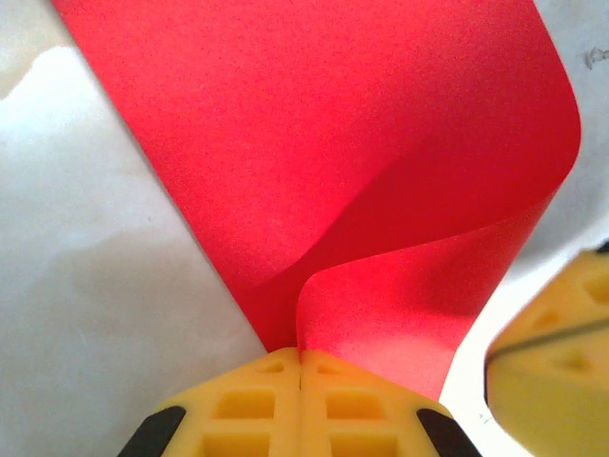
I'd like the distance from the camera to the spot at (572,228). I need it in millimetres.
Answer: 130
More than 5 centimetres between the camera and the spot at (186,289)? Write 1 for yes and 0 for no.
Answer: 1
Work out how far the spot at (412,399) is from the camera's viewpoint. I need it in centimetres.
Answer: 6.7
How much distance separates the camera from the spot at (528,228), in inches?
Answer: 4.7
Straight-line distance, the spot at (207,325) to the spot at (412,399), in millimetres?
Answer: 46
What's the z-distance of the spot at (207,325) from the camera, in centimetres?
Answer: 8.5
